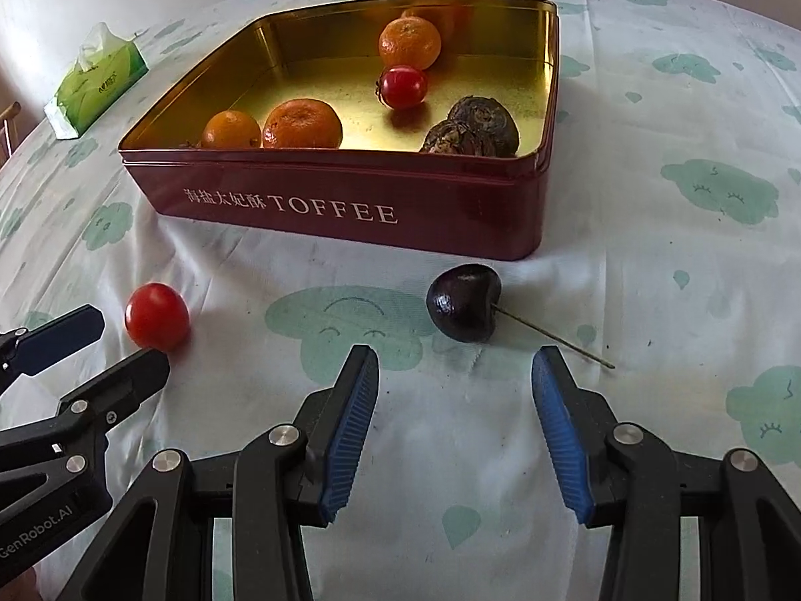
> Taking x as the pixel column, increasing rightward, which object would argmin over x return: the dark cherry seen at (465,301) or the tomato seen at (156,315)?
the tomato
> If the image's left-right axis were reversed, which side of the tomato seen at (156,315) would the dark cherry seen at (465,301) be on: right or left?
left
